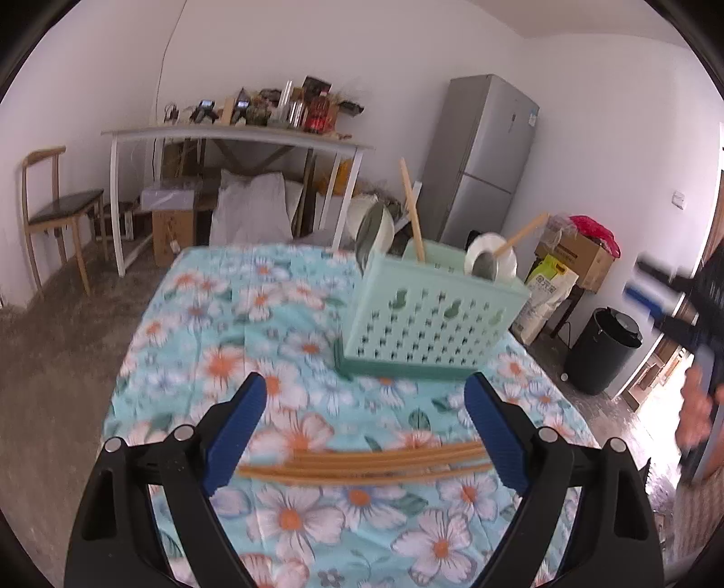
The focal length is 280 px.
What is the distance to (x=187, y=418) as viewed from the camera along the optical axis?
0.173 meters

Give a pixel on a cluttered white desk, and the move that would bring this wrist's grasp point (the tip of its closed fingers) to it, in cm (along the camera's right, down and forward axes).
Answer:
(235, 134), offset (-47.4, -67.7, 69.5)

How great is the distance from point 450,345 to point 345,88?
7.362 feet

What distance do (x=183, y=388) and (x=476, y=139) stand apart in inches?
84.00

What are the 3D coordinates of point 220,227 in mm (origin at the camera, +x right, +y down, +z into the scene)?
(-744, -408, 1292)

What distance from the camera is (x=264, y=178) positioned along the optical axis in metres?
1.401

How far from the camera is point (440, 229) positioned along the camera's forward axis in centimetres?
204.1

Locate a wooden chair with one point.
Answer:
(54, 203)

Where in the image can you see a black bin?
(602, 353)

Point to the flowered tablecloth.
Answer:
[217,362]

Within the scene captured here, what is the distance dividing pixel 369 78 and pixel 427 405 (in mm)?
2366

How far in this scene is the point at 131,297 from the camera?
909mm

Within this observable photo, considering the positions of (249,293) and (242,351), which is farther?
(249,293)

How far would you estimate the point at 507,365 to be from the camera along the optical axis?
0.358 meters

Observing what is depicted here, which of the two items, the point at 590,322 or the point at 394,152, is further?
the point at 394,152

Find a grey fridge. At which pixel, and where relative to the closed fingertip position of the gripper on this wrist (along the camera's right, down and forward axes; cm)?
[489,163], offset (96.1, -110.0, 161.8)

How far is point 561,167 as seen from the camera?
1.517 metres

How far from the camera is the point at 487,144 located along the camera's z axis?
1.656m

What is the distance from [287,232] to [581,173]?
209.9 cm

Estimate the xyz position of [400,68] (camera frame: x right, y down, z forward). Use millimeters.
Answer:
(315, -1944, 1661)

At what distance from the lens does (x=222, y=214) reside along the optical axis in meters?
1.259

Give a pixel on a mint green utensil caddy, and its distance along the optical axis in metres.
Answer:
(434, 316), 0.261 metres
